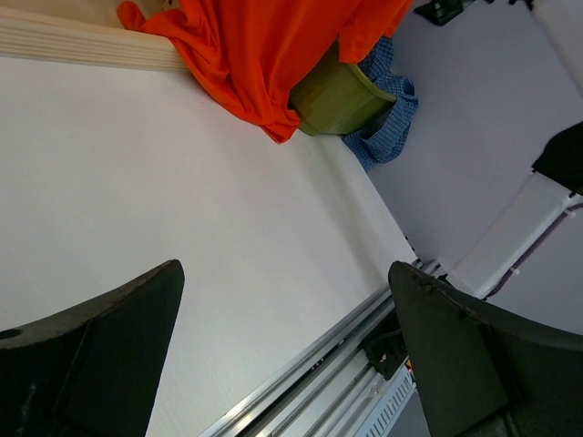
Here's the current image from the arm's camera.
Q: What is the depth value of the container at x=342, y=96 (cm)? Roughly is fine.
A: Its depth is about 68 centimetres.
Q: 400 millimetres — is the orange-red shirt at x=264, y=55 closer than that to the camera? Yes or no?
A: No.
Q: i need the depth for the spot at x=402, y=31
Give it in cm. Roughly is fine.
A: I'd say 81 centimetres.
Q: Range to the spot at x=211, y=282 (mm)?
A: I'd say 435 millimetres.
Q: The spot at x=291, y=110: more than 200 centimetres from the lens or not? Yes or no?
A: No.
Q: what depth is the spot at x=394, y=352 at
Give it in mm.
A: Looks like 569 millimetres.
